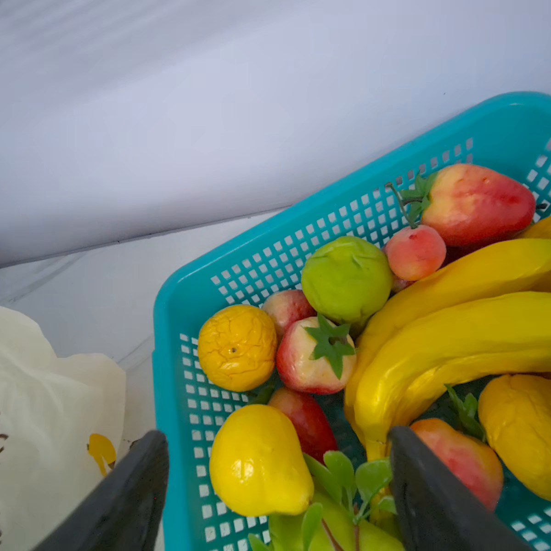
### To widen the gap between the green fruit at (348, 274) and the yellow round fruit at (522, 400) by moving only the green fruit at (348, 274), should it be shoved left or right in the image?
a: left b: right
a: left

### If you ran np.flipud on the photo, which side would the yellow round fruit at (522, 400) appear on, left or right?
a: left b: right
b: right

